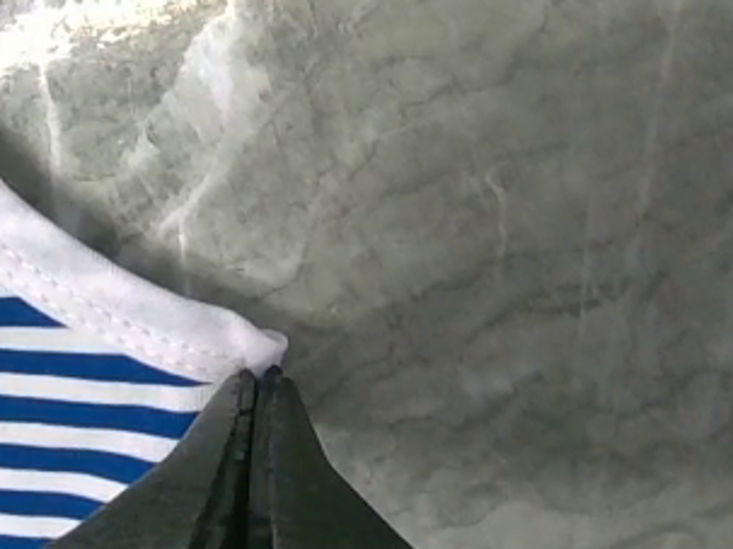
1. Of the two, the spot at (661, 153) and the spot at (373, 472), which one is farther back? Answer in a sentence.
Ranking the spot at (661, 153) and the spot at (373, 472) by depth, the farther comes out as the spot at (373, 472).
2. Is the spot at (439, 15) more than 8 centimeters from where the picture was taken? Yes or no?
yes
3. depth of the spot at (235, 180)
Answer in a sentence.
From the look of it, the spot at (235, 180) is 14.1 centimeters from the camera.
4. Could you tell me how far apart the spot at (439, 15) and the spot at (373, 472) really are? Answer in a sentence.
The distance of the spot at (439, 15) from the spot at (373, 472) is about 7.2 centimeters.
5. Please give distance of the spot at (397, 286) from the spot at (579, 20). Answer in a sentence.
The straight-line distance between the spot at (397, 286) and the spot at (579, 20) is 4.5 centimeters.
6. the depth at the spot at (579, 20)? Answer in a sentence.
In this image, the depth of the spot at (579, 20) is roughly 12.7 centimeters.
